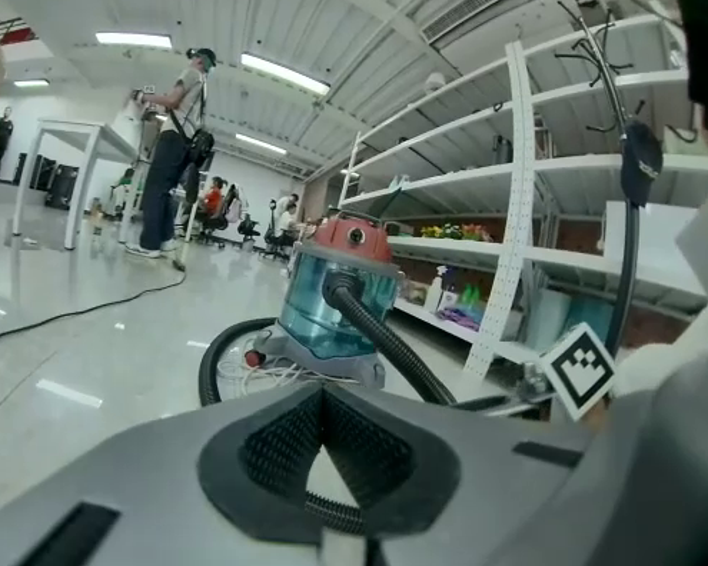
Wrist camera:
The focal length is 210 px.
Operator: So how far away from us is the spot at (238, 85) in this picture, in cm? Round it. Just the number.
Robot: 260
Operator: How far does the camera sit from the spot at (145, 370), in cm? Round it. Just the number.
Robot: 30
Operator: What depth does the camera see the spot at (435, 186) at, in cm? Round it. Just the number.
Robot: 141
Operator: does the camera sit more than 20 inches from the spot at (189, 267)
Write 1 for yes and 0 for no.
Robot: 1
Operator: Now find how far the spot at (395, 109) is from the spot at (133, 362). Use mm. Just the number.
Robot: 4148
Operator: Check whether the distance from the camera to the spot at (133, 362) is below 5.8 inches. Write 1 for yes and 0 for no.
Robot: 0
